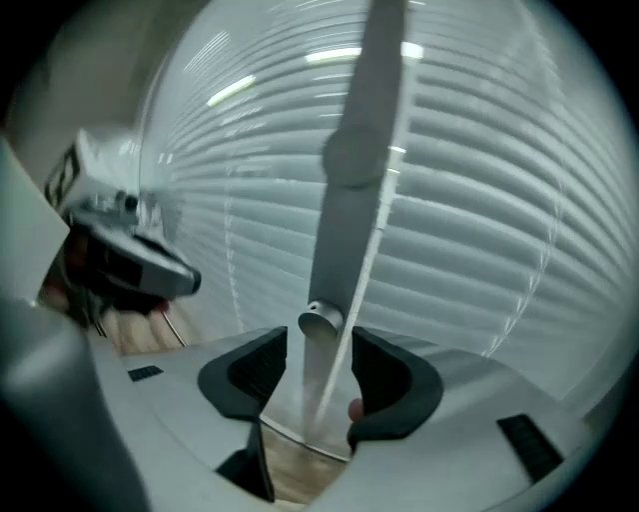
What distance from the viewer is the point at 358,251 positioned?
9.4 cm

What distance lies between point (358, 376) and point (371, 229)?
9.5 cm

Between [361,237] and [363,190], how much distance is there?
0.094 feet

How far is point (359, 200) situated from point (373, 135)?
39 mm

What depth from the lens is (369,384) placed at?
68 mm

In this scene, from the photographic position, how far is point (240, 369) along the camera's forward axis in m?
0.051

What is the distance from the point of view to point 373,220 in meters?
0.087

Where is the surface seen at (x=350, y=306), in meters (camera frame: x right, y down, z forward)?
(0.022, 0.037, 0.102)

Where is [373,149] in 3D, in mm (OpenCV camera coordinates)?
(30, -57, 71)

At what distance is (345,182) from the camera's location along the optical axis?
0.275 feet

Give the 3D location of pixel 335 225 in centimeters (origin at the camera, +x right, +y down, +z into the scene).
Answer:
(1.1, -1.8, 9.6)

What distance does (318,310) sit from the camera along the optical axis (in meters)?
0.105

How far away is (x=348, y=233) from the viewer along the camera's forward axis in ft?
0.308

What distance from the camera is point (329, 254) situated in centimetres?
10.0

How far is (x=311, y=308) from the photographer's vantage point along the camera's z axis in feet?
0.367
